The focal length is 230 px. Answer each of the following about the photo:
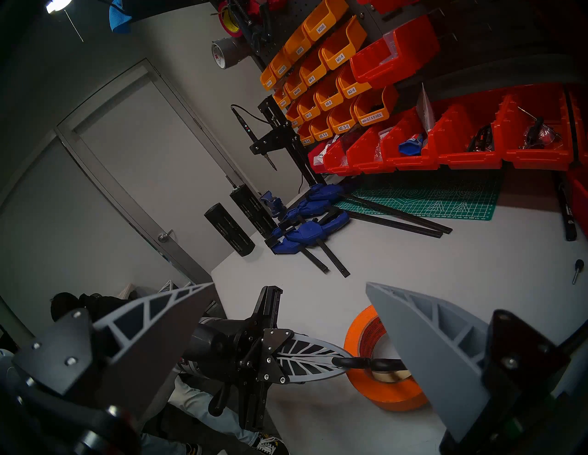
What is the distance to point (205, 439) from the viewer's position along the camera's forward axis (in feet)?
3.991

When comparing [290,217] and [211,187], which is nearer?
[290,217]

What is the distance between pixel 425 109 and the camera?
348 mm

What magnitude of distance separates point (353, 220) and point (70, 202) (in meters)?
2.479

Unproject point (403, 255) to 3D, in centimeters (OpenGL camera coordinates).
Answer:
(19.8, -5.3, -37.9)

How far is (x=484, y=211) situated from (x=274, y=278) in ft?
1.516

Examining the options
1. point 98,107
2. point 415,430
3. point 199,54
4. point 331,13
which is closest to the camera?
point 415,430

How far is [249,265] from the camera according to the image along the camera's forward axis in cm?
70.4

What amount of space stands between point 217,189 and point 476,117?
2221 millimetres

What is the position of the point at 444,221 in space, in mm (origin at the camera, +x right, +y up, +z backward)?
(279, 8, -378)

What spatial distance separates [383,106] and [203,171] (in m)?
2.033

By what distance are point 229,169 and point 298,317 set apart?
7.015 ft

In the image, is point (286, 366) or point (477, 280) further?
point (477, 280)

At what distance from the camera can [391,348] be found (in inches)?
10.49

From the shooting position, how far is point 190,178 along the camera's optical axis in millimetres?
2155

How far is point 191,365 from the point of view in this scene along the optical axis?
0.238m

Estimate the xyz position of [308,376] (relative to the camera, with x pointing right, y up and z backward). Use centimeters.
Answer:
(1.7, -13.4, -18.7)

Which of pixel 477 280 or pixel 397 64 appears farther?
pixel 397 64

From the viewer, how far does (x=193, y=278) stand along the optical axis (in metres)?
2.271

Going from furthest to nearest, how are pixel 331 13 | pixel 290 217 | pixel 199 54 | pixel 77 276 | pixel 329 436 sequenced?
1. pixel 77 276
2. pixel 199 54
3. pixel 290 217
4. pixel 331 13
5. pixel 329 436

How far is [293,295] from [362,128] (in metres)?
0.438

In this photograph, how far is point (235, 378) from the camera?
0.665ft

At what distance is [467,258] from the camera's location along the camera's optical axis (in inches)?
11.74
